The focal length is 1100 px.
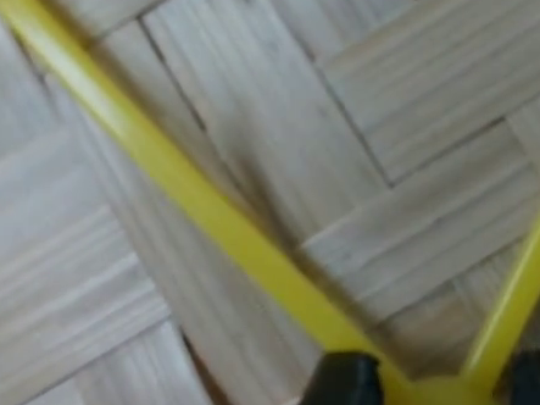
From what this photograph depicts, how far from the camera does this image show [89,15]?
12.2 cm

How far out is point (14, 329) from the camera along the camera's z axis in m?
0.14

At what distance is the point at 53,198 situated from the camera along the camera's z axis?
0.14 m

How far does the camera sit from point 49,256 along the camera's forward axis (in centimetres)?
13.6
